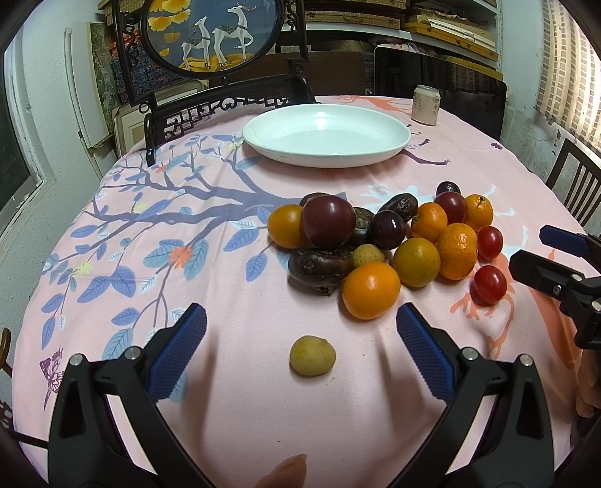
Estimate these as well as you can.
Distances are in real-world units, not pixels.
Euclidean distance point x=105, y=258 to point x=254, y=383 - 222 mm
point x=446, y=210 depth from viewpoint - 188 mm
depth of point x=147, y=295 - 167 mm
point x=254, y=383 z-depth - 124 mm
